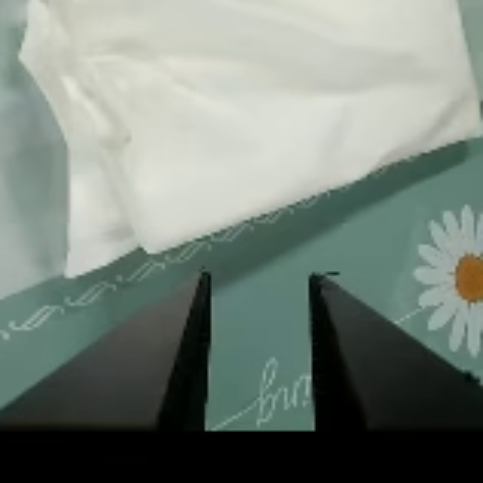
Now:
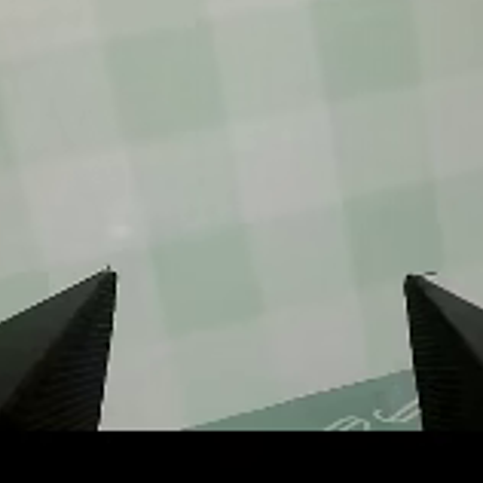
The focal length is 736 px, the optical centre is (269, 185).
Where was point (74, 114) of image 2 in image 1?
out of view
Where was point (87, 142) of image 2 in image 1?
out of view
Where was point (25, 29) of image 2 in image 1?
out of view
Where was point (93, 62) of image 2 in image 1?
out of view
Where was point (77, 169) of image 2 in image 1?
out of view
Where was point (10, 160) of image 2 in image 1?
out of view
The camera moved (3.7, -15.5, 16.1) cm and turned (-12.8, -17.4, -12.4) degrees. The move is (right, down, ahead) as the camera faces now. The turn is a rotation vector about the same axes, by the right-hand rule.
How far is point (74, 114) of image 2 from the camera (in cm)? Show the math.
Same point in image 1: out of view, so can't triangulate
Estimated depth: about 26.7 cm
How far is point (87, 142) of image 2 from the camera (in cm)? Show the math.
Same point in image 1: out of view, so can't triangulate
Estimated depth: about 26.9 cm
